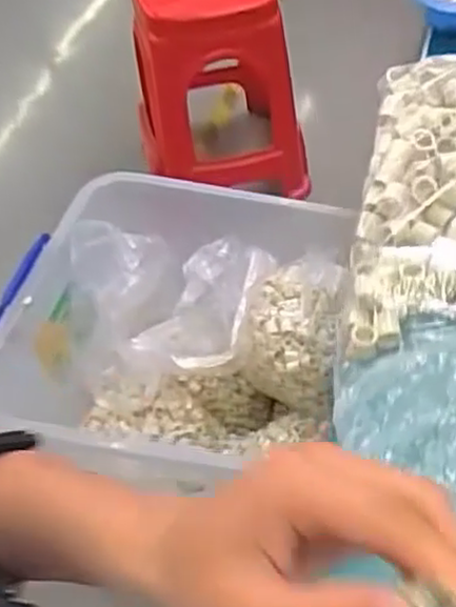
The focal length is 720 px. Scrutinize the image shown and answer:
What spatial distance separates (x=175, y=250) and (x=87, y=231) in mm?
143

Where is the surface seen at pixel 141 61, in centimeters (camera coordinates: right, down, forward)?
(-15.8, -46.2, 155.1)

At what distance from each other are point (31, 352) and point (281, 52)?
2.814 feet

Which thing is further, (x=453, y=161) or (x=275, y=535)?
(x=453, y=161)

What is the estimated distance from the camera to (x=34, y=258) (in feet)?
3.60

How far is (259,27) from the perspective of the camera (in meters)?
1.50

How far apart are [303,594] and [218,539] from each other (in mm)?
38

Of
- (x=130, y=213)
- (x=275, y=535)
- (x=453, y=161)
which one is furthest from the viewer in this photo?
(x=130, y=213)

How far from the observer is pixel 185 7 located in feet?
4.88

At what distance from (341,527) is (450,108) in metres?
0.43

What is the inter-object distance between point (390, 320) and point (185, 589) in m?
0.29

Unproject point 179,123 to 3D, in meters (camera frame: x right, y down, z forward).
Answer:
(-0.094, -0.377, 1.674)

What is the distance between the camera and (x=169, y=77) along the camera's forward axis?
155.4cm

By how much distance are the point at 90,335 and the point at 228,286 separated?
259 mm

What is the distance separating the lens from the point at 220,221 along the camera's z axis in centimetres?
115.7

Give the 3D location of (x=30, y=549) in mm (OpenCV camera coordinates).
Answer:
(-95, 119, 345)

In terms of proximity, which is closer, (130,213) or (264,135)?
(130,213)

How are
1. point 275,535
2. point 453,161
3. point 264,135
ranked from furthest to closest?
1. point 264,135
2. point 453,161
3. point 275,535

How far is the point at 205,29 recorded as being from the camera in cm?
149.4

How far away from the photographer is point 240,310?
1101mm

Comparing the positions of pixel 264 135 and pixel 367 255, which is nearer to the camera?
pixel 367 255

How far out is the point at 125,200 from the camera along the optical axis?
1.20 meters

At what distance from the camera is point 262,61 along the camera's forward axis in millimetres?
1598
